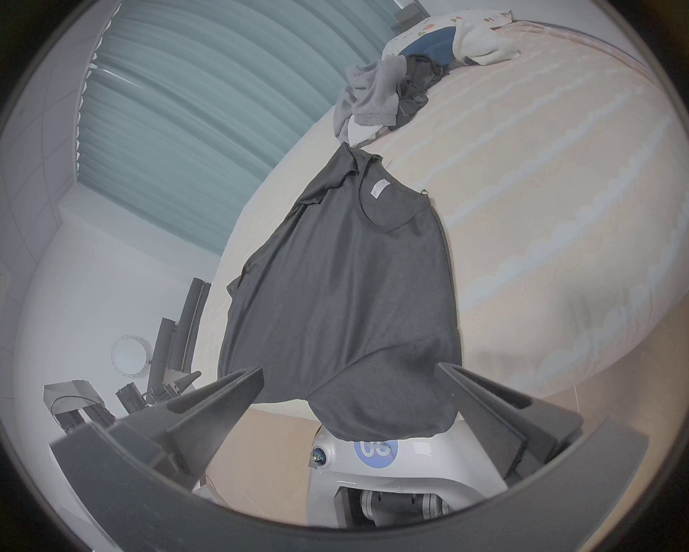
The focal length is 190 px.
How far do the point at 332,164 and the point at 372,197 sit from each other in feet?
0.607

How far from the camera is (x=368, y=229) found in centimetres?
24.3

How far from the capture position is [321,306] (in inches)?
9.79

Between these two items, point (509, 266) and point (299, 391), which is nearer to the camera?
point (509, 266)

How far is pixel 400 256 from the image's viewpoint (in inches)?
7.54

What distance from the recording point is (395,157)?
0.266 meters

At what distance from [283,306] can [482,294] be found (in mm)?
290

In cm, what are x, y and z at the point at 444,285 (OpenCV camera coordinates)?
(8.5, 0.7, 14.7)

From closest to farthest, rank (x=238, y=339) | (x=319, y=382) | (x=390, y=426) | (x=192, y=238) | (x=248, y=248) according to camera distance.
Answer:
1. (x=390, y=426)
2. (x=319, y=382)
3. (x=238, y=339)
4. (x=248, y=248)
5. (x=192, y=238)

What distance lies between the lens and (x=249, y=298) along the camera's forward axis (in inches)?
17.01

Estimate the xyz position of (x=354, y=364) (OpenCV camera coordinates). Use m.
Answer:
(0.011, 0.088, 0.176)

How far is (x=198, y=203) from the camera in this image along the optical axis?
1.686 metres

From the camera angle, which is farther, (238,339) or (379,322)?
(238,339)

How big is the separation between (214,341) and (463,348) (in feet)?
2.492

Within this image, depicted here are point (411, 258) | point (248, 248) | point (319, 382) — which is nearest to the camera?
point (411, 258)

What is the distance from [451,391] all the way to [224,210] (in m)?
2.402

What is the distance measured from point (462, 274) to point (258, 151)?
1.859 m

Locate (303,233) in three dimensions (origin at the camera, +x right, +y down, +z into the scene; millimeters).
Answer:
(-81, -87, 367)

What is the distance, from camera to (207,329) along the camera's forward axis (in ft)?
2.391

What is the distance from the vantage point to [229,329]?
46.2 centimetres

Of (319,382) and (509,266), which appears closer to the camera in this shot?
(509,266)

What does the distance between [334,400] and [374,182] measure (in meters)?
0.303

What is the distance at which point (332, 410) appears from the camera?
0.174m
